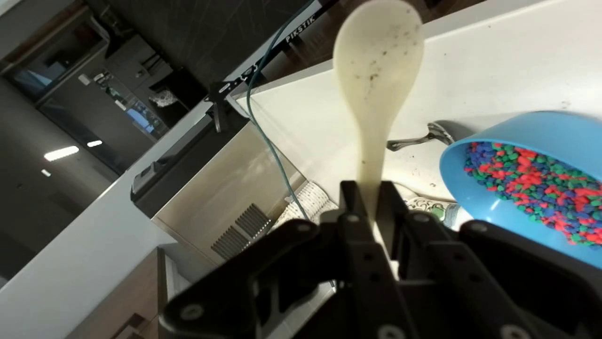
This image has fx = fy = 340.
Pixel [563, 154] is 0.064 m above the table.
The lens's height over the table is 0.225 m.
